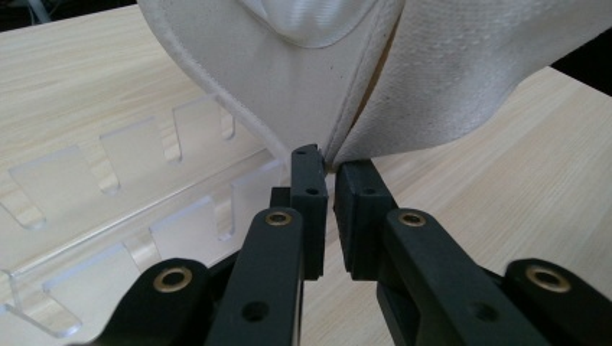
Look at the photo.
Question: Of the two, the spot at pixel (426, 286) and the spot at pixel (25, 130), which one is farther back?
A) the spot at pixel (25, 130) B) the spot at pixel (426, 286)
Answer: A) the spot at pixel (25, 130)

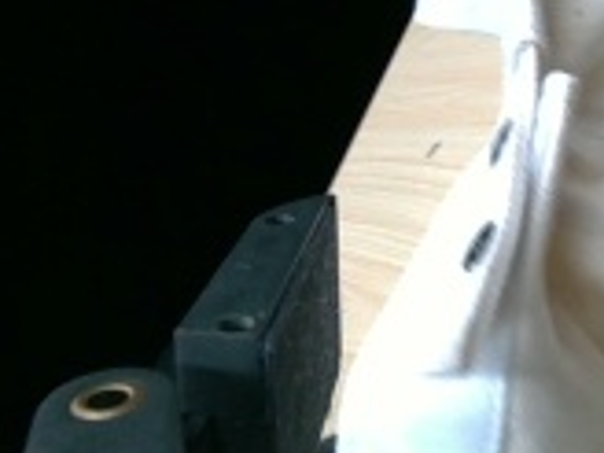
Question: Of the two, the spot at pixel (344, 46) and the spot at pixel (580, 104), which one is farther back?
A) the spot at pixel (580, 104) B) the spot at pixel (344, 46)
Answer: B) the spot at pixel (344, 46)

